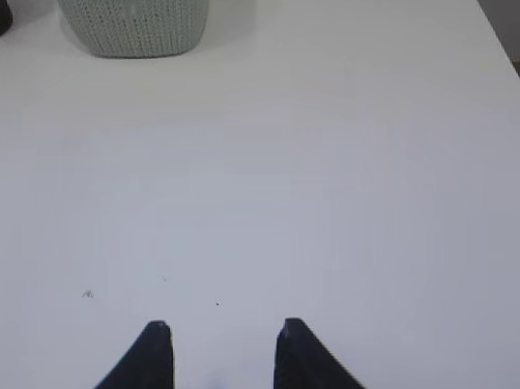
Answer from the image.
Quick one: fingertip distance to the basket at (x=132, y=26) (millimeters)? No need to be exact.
432 mm
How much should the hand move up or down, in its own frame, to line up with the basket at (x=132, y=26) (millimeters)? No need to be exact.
48 mm up
